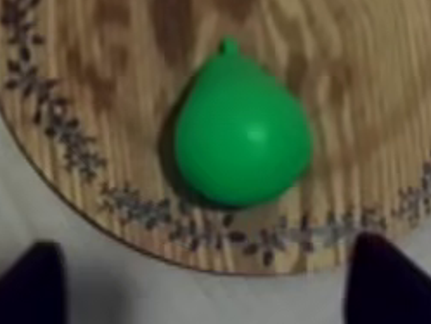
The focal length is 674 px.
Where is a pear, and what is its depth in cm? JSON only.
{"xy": [239, 134], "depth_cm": 32.6}
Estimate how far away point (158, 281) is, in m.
0.366
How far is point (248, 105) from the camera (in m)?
0.331
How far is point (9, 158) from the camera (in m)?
0.377
